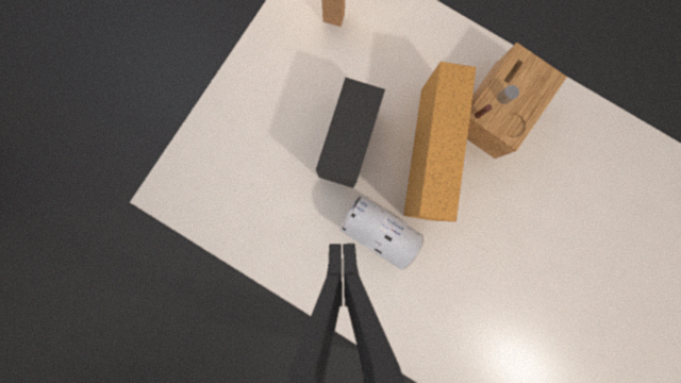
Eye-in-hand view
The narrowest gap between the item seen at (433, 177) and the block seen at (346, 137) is 71 mm.
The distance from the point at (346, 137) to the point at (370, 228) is 138 mm.
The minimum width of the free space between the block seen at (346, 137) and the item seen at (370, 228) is 17 mm.
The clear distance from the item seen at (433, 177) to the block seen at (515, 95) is 7 mm.
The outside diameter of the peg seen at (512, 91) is 22 mm.
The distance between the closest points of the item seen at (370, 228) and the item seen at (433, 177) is 12 mm.
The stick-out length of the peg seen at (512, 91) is 22 mm.
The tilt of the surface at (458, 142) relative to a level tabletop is 0°.
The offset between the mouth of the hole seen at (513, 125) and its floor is 4 mm.
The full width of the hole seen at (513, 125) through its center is 38 mm.
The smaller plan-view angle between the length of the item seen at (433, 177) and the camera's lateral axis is 81°.
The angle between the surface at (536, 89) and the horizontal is 0°.
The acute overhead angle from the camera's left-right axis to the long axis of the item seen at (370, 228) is 33°.
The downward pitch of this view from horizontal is 85°.
